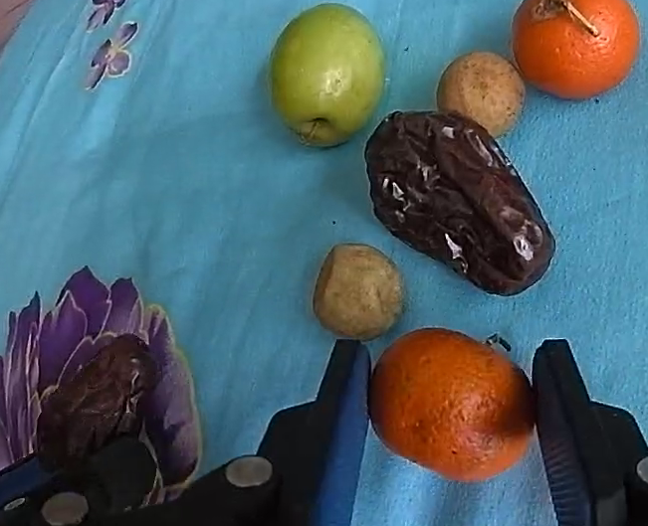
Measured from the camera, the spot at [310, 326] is 175 mm away.
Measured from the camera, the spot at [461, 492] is 134 mm away.
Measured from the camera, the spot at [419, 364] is 118 mm away.
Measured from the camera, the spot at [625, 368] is 122 mm away.
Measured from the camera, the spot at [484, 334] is 145 mm away.
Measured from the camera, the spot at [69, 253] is 261 mm away.
